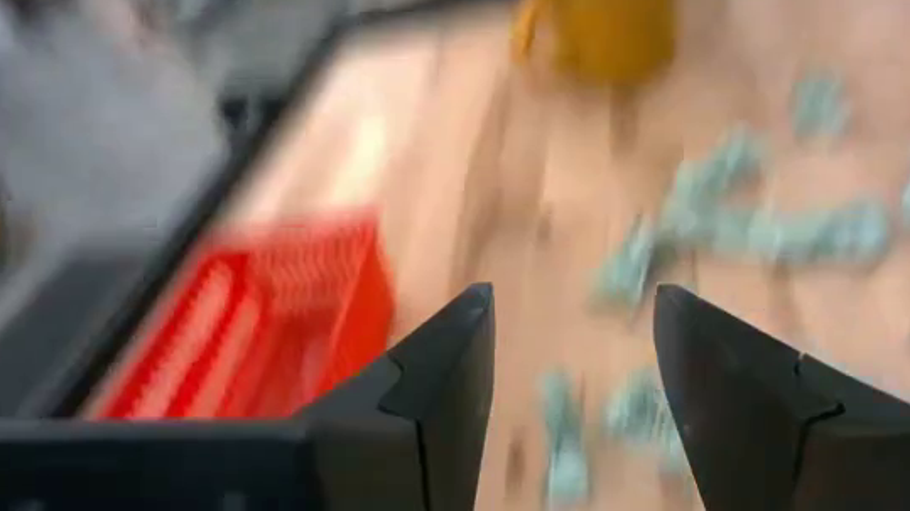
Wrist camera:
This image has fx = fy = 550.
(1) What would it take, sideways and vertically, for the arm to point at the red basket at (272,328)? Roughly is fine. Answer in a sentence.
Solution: Translate 162 mm to the left and 120 mm down.
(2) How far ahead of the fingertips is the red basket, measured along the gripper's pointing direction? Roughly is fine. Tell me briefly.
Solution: 185 mm along the approach axis.
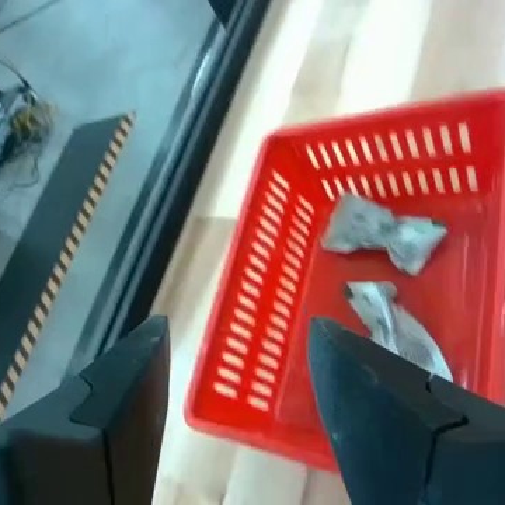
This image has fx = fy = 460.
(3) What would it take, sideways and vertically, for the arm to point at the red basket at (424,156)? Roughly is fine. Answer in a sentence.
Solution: Translate 94 mm to the right and 28 mm up.
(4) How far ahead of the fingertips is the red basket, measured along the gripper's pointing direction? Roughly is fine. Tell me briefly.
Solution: 116 mm along the approach axis.
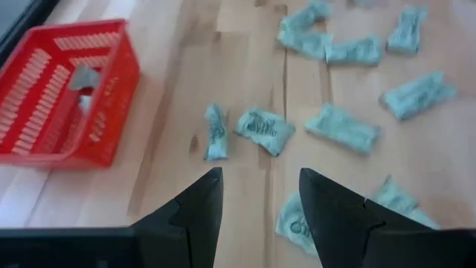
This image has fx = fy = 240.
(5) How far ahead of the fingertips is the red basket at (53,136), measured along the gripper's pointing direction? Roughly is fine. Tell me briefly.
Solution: 137 mm along the approach axis.
